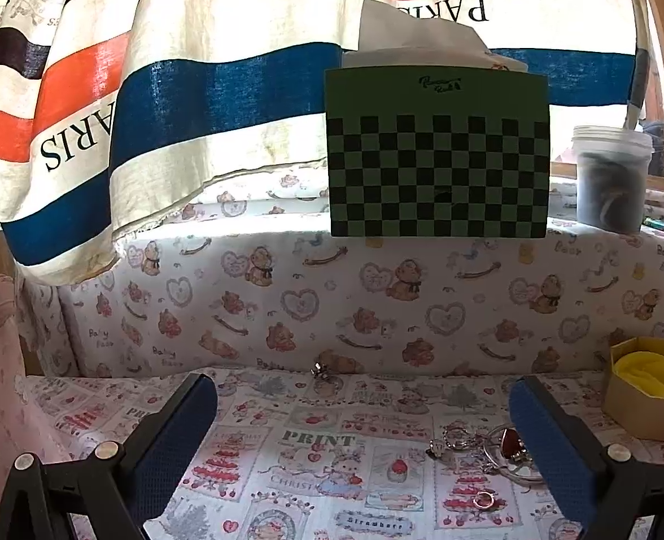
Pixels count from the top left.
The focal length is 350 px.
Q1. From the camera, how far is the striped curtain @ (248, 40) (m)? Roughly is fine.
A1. approx. 0.25 metres

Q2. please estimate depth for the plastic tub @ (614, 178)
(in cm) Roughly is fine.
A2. approx. 24 centimetres

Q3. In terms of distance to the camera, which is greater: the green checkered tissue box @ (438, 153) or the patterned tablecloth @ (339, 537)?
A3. the green checkered tissue box

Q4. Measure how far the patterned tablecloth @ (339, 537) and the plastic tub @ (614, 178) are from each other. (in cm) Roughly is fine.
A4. approx. 37 centimetres

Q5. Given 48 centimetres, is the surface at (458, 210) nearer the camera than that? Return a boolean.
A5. true

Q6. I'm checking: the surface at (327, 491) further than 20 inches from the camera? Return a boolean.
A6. false

